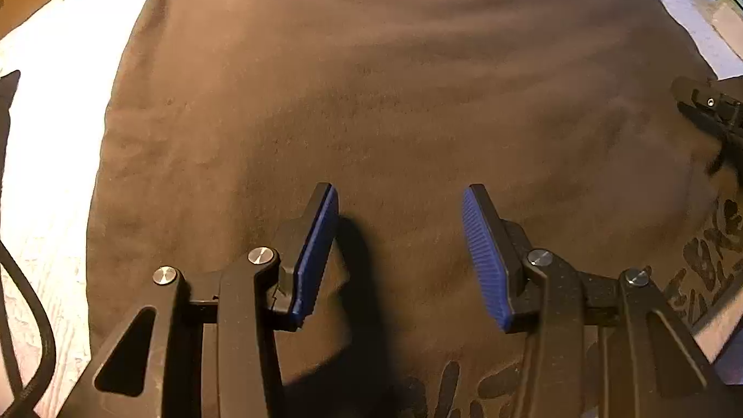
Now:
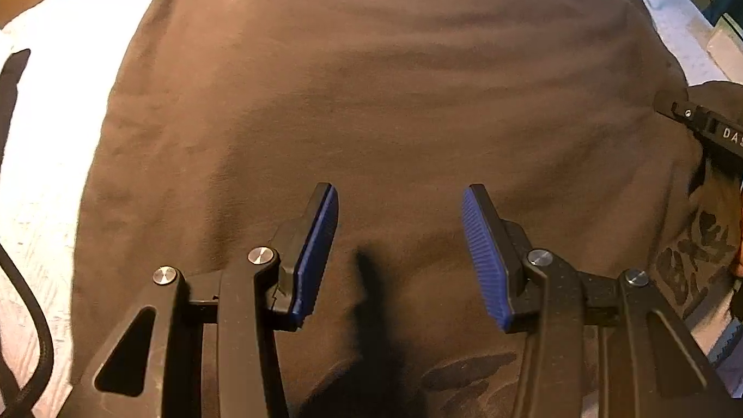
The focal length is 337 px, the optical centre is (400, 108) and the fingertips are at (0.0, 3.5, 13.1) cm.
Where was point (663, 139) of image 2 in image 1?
[682, 124]
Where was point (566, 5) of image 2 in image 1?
out of view
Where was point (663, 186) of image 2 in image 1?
[684, 173]
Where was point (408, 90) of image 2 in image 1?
[428, 82]
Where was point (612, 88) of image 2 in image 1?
[630, 68]
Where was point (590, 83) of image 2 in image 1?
[610, 64]
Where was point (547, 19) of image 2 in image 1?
[560, 0]
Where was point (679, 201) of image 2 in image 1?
[700, 189]
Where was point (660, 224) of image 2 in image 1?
[683, 213]
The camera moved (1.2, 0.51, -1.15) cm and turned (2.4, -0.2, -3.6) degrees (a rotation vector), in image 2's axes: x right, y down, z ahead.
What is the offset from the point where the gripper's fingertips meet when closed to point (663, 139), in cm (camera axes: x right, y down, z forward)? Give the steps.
Same point in image 1: (682, 124)
Lens distortion: too large to triangulate
Depth by eye ~ 20.4 cm
Right of the camera ~ 20.7 cm
Down from the camera ~ 2.4 cm
From the fingertips = (right, down, depth) - fingertips = (20.7, 2.4, 20.4) - (0.0, 3.5, 13.1) = (20.7, -1.1, 7.3) cm
Would the fingertips close on that exact spot? no
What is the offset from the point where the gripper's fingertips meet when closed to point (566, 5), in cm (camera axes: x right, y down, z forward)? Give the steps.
Same point in image 1: out of view, so can't triangulate
Depth by eye ~ 27.8 cm
Right of the camera ~ 15.6 cm
Down from the camera ~ -9.7 cm
From the fingertips = (right, down, depth) - fingertips = (15.6, -9.7, 27.8) - (0.0, 3.5, 13.1) = (15.6, -13.2, 14.7) cm
Would the fingertips close on that exact spot? no
